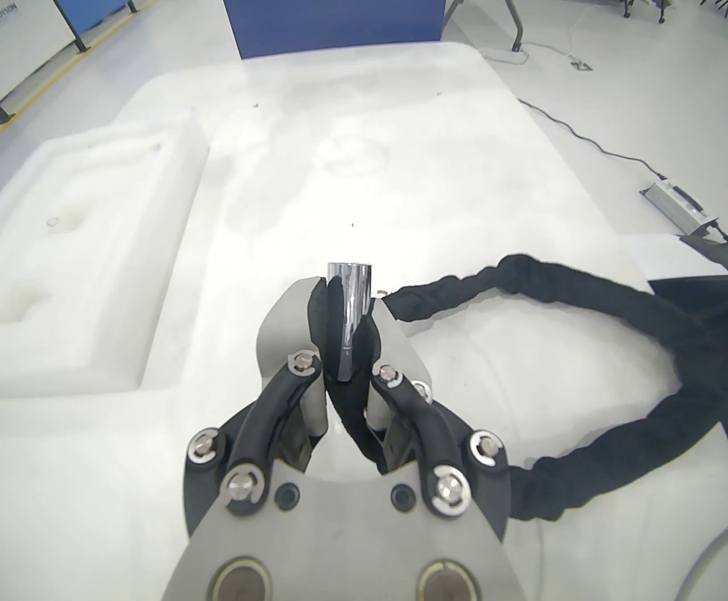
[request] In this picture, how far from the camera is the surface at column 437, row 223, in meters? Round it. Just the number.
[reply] 0.24
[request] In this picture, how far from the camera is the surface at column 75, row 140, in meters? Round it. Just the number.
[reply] 0.30
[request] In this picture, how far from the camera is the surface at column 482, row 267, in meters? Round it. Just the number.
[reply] 0.22
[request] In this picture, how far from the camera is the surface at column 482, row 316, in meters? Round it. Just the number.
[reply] 0.19
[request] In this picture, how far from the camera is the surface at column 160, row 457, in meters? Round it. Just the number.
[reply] 0.16
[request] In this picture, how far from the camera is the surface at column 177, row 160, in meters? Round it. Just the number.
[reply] 0.27
